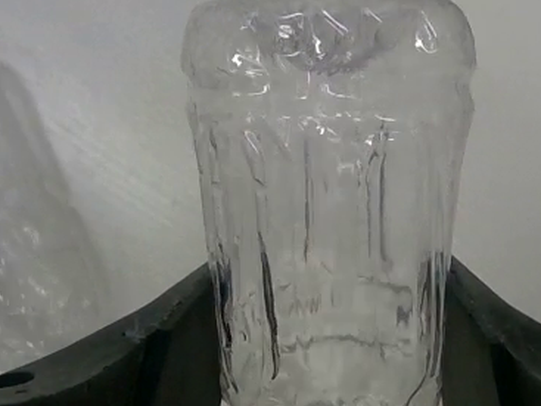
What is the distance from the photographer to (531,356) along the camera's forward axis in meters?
0.078

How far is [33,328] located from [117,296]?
45 mm

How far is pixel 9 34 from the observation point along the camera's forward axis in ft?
1.114

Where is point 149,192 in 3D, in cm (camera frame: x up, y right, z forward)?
(0.6, -6.6, 33.9)

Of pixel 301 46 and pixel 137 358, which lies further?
pixel 301 46

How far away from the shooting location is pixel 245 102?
0.177m

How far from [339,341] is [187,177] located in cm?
18.2

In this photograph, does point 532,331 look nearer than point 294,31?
Yes

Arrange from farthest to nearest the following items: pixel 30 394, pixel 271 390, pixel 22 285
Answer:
1. pixel 22 285
2. pixel 271 390
3. pixel 30 394

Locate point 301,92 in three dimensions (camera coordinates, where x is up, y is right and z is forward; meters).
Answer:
(0.034, 0.010, 0.179)

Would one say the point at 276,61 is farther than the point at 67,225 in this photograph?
No

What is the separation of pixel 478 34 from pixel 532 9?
0.046 metres

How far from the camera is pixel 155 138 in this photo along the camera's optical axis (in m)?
0.342

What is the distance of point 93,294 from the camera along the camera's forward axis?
13.13 inches

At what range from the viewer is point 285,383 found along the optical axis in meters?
0.176

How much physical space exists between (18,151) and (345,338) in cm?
23.1

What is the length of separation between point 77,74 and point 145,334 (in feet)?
0.901

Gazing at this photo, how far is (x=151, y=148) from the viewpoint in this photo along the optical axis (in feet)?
1.119

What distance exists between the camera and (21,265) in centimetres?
33.2

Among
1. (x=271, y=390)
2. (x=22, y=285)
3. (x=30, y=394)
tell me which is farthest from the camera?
(x=22, y=285)

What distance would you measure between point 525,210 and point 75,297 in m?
0.273

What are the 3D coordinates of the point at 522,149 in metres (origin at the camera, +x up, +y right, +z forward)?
(0.035, 0.164, 0.360)

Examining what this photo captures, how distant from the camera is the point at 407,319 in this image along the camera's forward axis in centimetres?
19.0
